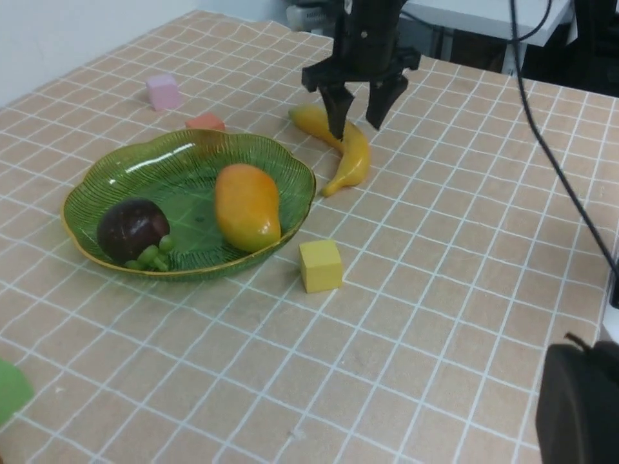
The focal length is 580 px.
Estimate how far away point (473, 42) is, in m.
1.33
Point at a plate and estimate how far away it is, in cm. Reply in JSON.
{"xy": [152, 167], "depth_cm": 67.8}
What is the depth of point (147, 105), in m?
0.86
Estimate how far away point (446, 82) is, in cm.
94.9
